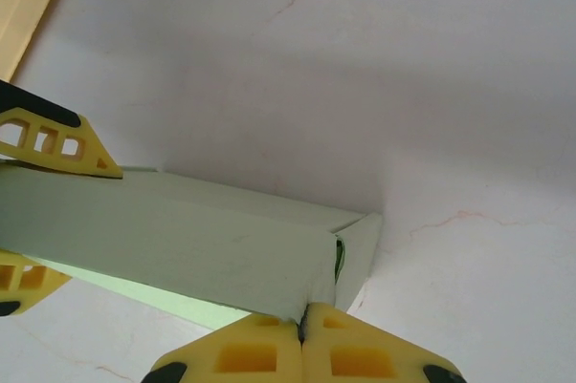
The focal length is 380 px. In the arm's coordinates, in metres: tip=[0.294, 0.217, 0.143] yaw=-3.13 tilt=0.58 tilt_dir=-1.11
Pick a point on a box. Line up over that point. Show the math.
Box: pixel (176, 234)
Going straight down, the gripper lands at: (361, 261)
Gap right in the picture ≈ -0.036 m
Gap up in the picture ≈ 0.021 m
Picture right, in the arm's axes = (cos(yaw), sin(yaw)) = (cos(-3.13), sin(-3.13)) = (-1.000, -0.012)
Picture up, in the arm's axes = (-sin(yaw), cos(yaw)) = (0.012, -1.000)
Move = gap right × picture right + gap up × picture up = -0.036 × (-1.000, -0.012) + 0.021 × (0.012, -1.000) = (0.036, -0.021) m
New position = tip + move = (0.294, 0.217) + (0.036, -0.021) = (0.330, 0.196) m
Distance to move = √(0.036² + (-0.021)²) = 0.042 m
Lined up to begin with (within 0.02 m)? 0.042 ≥ 0.02, so no
